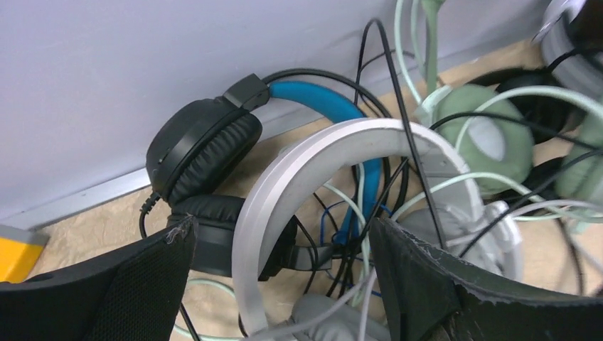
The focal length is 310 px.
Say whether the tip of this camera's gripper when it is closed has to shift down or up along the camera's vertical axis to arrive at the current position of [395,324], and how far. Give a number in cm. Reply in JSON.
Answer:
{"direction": "down", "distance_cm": 3.3}

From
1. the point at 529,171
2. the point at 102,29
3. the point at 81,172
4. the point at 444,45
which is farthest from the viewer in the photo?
the point at 444,45

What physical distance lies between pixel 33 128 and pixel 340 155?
234 millimetres

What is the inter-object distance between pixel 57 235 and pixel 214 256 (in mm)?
202

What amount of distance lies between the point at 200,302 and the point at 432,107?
0.273 m

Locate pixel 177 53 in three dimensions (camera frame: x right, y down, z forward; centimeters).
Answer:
(-9.5, -8.9, 22.4)

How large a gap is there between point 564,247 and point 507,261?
6.27 inches

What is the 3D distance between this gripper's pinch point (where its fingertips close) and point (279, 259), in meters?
0.081

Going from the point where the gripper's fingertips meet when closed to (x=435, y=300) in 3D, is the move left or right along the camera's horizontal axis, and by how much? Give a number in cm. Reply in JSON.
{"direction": "right", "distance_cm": 4.3}

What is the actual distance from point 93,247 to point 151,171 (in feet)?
0.423

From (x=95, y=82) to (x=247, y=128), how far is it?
112 millimetres

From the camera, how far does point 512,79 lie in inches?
11.87

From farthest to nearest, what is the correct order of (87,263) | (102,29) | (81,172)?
1. (81,172)
2. (102,29)
3. (87,263)

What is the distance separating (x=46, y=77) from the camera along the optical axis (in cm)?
20.0

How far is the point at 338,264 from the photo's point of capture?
0.281m

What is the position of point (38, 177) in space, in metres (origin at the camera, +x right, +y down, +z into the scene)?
(-0.245, 0.003, 0.276)

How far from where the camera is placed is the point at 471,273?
0.083 meters

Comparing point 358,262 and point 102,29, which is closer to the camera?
point 102,29

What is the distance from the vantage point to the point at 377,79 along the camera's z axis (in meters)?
0.346

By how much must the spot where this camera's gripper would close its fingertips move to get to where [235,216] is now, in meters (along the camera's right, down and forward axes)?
(-0.039, 0.003, 0.054)

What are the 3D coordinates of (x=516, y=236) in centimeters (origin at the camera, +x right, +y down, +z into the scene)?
(12.3, 3.7, 17.6)

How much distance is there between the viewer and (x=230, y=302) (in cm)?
27.0

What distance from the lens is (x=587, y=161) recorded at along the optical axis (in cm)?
18.4

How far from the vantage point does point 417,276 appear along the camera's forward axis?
3.76 inches

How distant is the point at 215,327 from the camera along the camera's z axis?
263 millimetres

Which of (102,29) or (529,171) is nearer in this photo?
(102,29)

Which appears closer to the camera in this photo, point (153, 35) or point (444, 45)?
point (153, 35)
